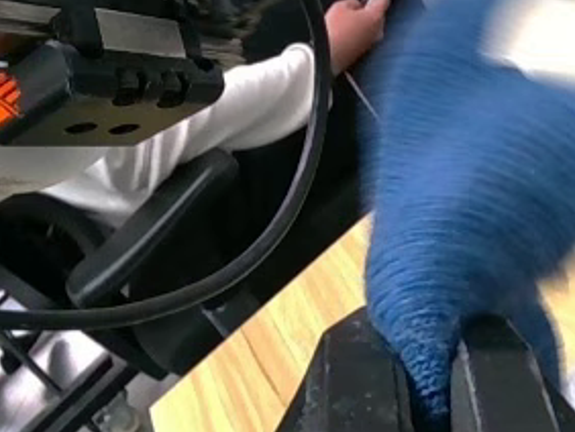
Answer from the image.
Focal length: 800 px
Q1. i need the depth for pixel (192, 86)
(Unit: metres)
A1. About 0.165 m

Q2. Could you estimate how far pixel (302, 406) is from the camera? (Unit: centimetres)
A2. About 7.4 cm

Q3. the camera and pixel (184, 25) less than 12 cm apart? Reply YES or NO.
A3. NO

